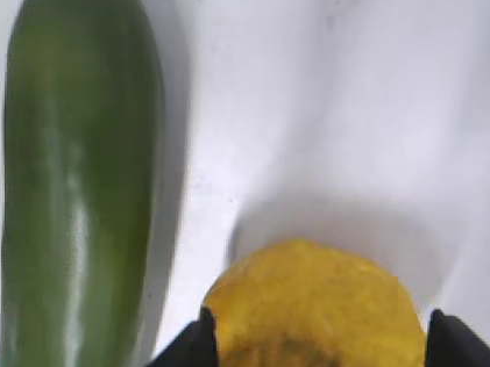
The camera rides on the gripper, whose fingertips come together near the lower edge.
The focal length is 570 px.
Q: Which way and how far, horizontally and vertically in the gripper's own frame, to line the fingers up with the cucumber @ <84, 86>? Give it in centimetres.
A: 5.6 cm to the left; 4.9 cm up.
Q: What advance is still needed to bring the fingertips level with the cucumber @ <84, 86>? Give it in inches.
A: Approximately 1.7 in.
